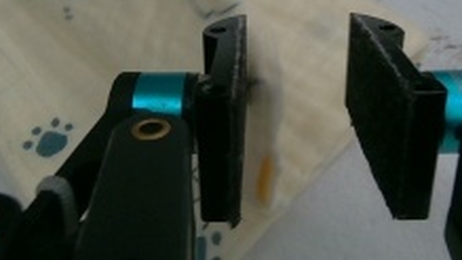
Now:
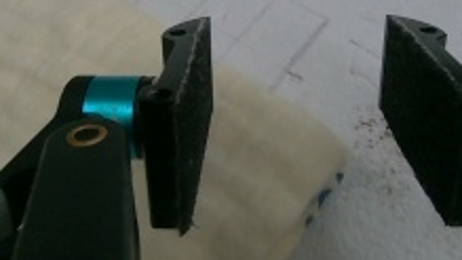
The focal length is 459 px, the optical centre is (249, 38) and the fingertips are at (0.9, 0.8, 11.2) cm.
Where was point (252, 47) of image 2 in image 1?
out of view
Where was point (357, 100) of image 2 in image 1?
[428, 25]
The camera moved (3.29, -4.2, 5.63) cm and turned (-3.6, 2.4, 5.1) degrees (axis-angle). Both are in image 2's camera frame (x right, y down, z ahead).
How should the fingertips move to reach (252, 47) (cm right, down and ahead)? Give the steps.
Match in image 1: out of view, so can't triangulate
Estimated depth: about 14.8 cm
Right of the camera = (x - centre x) * depth / focal length = (252 - 249) * 14.8 / 459 = 0.1 cm
Down from the camera = (y - centre y) * depth / focal length = (47 - 38) * 14.8 / 459 = 0.3 cm
From the fingertips = (right, down, depth) - fingertips = (0.1, 0.3, 14.8) - (0.9, 0.8, 11.2) = (-0.8, -0.5, 3.6) cm
Between the fingers? no
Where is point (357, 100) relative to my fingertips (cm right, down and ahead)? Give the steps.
Match in image 1: (428, 25)
Lens distortion: small
Without the rotation = (428, 25) rotated by (3.6, -2.4, -5.1) degrees = (404, -18)
Disparity in y = -18 - 100 = -118 px
Pixels from centre = -18 - 38 = -56 px
Depth = (focal length * move down - pixels from centre * move ahead) / disparity = (459 * (-4.2) - (-56) * 5.63) / (-118) = (-1927.8 - (-315.28)) / (-118) = -1612.52 / (-118) = 13.7 cm
Right of the camera = (x - centre x) * depth / focal length = (357 - 249) * 13.7 / 459 = 3.2 cm
Down from the camera = (y - centre y) * depth / focal length = (100 - 38) * 13.7 / 459 = 1.9 cm
From the fingertips = (right, down, depth) - fingertips = (3.2, 1.9, 13.7) - (0.9, 0.8, 11.2) = (2.3, 1.1, 2.5) cm
Between the fingers? no
